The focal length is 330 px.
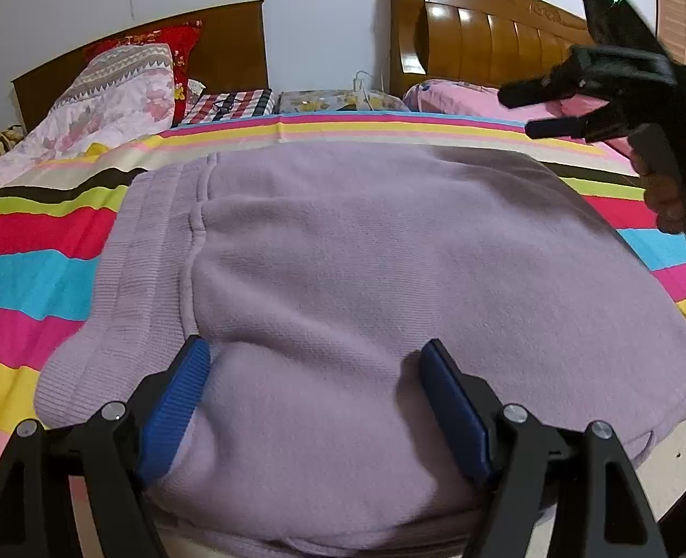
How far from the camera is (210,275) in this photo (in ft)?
0.38

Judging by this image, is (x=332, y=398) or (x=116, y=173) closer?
(x=332, y=398)

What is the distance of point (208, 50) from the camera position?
1.19m

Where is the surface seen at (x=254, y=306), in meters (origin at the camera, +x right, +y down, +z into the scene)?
(-0.029, 0.009, 0.109)

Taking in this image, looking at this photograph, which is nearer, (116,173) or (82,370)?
(82,370)

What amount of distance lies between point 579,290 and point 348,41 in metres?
1.66

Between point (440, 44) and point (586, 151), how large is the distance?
117.6cm

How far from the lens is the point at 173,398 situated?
0.08 meters

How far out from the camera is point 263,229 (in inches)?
5.20

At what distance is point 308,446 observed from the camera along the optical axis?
0.266ft

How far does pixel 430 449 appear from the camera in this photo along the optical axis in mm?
80

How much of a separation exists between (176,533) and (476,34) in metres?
1.86

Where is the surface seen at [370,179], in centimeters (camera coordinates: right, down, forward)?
(1.5, -5.1, 16.6)

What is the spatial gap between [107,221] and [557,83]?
13.71 inches

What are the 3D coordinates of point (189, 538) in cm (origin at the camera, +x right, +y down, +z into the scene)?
(-4.4, 8.0, 7.1)

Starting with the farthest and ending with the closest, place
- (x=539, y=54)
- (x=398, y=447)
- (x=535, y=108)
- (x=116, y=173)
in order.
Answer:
(x=539, y=54), (x=535, y=108), (x=116, y=173), (x=398, y=447)

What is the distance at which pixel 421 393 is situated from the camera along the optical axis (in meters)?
0.10

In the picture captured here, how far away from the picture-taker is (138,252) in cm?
12.6

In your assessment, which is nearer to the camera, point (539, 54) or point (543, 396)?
point (543, 396)

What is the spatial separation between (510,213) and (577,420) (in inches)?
4.24

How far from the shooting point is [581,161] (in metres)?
0.40

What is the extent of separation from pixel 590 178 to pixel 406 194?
1.245 feet

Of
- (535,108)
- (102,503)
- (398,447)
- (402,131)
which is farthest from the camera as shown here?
(535,108)
